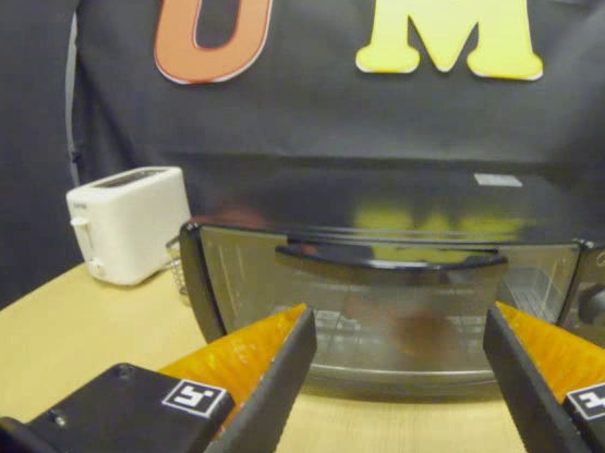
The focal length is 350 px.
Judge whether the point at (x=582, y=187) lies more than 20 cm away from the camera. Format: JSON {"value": true}
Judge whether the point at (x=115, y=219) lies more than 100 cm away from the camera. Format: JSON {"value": false}
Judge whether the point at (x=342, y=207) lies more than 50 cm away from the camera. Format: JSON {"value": false}
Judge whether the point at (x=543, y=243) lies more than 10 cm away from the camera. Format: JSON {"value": true}
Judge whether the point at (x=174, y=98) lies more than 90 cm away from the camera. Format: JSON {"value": false}
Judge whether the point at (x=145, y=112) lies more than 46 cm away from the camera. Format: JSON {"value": true}
